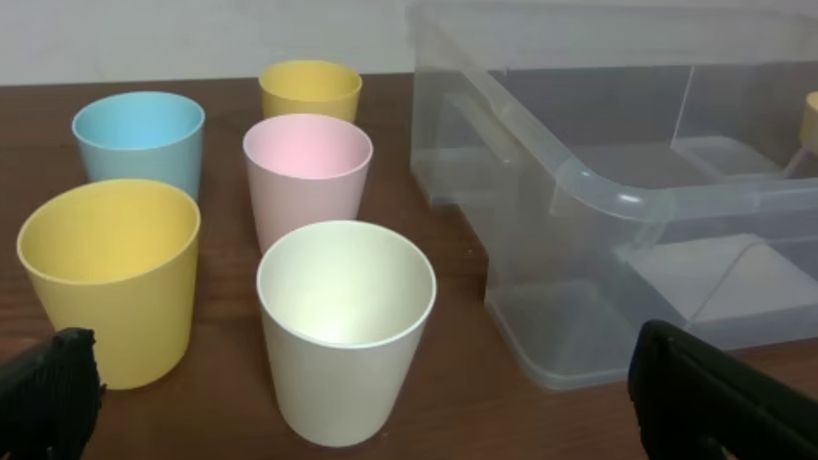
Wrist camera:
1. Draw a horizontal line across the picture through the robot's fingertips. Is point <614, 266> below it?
no
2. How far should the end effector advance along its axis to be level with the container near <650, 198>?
about 0.123 m
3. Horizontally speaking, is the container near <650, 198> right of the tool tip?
yes
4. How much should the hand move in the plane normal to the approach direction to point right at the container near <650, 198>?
right by 0.120 m, down by 0.042 m
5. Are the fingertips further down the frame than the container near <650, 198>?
yes
